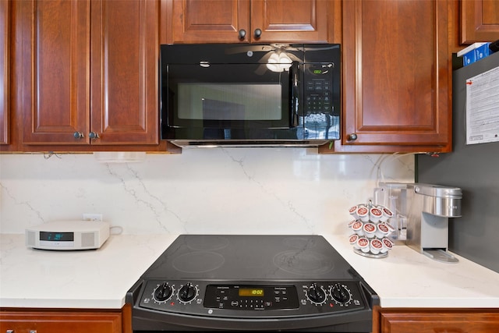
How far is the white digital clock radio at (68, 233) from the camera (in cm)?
120.0
